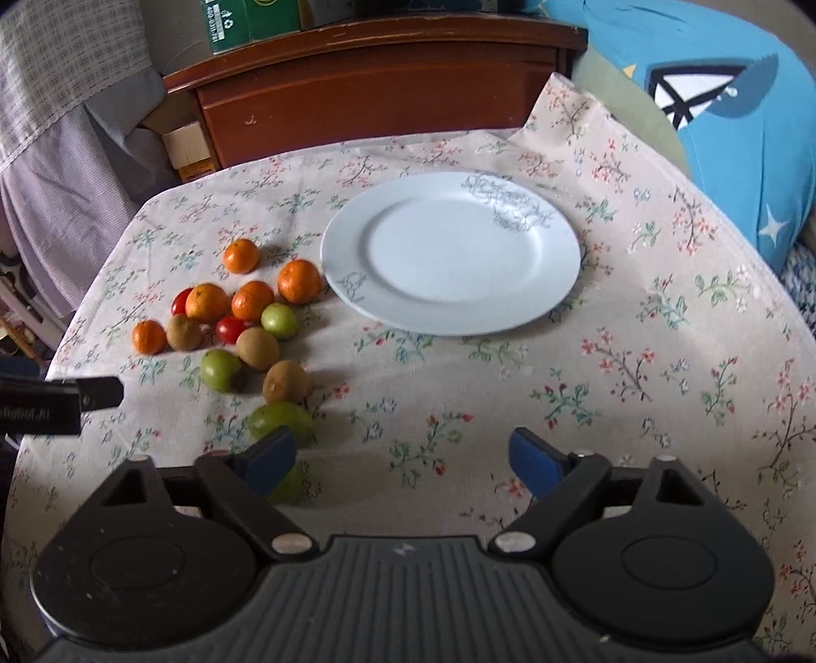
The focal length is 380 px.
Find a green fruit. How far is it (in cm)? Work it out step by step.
Position in the image: (279, 321)
Opposite edges: (270, 333), (290, 308)
Apparent size = sqrt((290 - 270)^2 + (333 - 308)^2) = 32 px
Real size ≈ 2.1 cm
Depth = focal length * real size / apparent size = 380 * 2.1 / 32 = 24.9 cm
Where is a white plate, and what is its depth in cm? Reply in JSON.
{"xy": [443, 254], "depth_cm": 29.0}
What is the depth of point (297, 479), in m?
0.19
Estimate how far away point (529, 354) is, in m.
0.23
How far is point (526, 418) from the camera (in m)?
0.20
